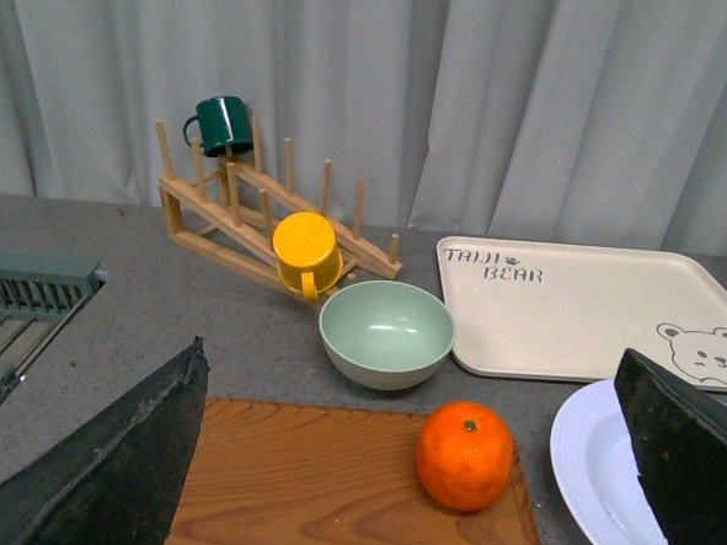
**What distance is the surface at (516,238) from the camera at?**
76.4 centimeters

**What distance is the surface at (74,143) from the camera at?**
75.0 centimeters

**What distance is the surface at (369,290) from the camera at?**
54.3 centimeters

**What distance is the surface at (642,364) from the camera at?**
9.2 centimeters

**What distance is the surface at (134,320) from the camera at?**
56.6 centimeters

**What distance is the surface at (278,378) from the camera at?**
49.9 centimeters

